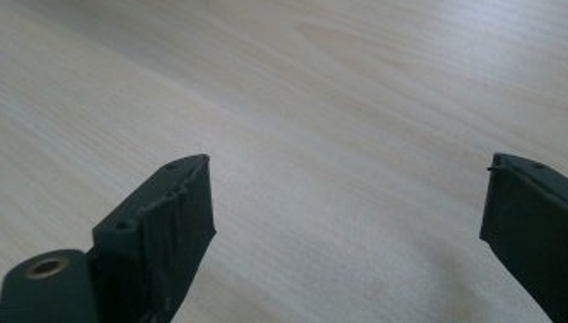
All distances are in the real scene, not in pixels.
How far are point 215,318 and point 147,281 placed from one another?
0.199 ft

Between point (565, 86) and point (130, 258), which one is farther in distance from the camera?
point (565, 86)

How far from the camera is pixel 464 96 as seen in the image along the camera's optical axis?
0.498 feet

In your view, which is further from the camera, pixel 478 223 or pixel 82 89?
pixel 82 89

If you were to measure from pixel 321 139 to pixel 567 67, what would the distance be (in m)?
0.115

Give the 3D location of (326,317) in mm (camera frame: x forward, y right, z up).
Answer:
(117, 14, -48)

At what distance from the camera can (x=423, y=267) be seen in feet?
0.392

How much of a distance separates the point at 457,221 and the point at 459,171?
2.0cm

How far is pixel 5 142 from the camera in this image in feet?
0.566

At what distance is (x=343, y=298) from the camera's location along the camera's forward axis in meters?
0.119

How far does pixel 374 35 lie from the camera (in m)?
0.178

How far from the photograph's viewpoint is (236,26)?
0.637ft

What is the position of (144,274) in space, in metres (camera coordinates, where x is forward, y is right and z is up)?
(0.067, -0.024, -0.020)

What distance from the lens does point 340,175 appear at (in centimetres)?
14.1

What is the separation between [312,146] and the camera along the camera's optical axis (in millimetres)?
149

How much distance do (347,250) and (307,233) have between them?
0.049 feet

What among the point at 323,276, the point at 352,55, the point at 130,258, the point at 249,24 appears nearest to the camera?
the point at 130,258

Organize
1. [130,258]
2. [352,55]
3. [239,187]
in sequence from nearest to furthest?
[130,258]
[239,187]
[352,55]

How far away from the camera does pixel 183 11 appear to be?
20.7 centimetres

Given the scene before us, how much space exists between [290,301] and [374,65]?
0.354ft

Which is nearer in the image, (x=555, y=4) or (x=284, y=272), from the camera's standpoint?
(x=284, y=272)

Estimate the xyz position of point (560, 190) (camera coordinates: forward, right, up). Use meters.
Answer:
(0.069, 0.055, -0.006)

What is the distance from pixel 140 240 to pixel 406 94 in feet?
0.414
